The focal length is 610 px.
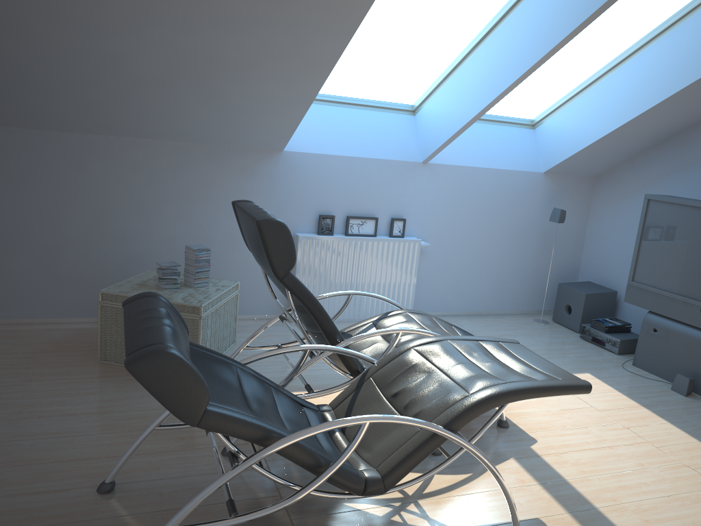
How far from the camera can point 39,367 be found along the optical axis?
4.00 metres

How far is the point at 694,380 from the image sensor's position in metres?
4.65

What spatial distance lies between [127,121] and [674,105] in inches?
169

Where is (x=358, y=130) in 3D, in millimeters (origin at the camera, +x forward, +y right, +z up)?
(5503, 71, 1201)

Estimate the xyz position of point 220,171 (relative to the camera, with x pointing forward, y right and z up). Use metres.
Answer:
(5.02, -1.08, 0.76)

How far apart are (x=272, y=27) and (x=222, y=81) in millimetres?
680

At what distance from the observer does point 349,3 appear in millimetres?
3381

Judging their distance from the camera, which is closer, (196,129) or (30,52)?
(30,52)

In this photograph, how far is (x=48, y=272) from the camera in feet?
15.5

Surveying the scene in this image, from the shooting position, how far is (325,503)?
2.84 m

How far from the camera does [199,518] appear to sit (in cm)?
265

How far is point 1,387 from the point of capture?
12.0 feet

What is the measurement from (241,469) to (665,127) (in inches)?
192

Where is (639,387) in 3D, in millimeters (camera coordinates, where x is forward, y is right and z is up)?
(4698, 2238, -967)

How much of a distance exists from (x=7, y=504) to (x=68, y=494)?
0.78ft

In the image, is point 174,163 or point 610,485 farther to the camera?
point 174,163

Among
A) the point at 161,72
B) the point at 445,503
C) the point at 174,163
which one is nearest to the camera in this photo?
the point at 445,503

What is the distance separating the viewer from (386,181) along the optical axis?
219 inches

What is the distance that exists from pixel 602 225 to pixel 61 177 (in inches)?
202

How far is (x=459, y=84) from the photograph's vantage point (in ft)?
16.6

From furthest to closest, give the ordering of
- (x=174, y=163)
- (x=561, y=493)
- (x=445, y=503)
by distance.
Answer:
(x=174, y=163) > (x=561, y=493) > (x=445, y=503)

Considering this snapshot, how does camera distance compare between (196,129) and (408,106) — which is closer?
(196,129)

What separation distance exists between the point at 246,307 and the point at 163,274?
4.12 ft
